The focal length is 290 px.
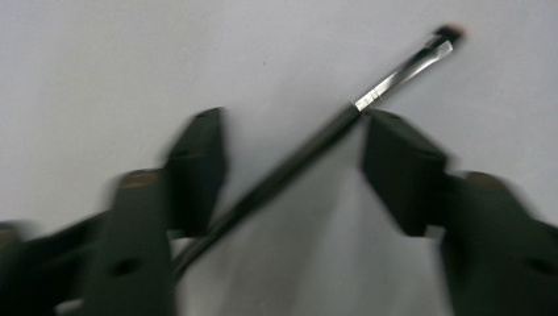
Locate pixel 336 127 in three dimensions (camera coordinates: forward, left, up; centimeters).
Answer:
(10.6, -2.1, 1.2)

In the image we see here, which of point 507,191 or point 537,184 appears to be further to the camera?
point 537,184

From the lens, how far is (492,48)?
4.23 inches

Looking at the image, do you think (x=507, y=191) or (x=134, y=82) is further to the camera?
(x=134, y=82)

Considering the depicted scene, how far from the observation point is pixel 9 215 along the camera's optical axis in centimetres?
10.4

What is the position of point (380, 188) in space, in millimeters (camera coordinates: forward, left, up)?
(86, -30, -9)

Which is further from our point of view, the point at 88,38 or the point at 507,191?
the point at 88,38

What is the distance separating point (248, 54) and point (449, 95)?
77 mm

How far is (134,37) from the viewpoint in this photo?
10.4cm

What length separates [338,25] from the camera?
0.347 ft

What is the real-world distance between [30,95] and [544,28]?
7.59 inches

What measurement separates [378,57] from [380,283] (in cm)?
8.6

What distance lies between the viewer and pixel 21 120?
0.340ft

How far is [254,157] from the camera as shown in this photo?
4.18 inches

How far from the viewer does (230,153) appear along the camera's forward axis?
106 millimetres

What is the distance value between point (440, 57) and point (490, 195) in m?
0.07

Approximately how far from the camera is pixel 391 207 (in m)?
0.08

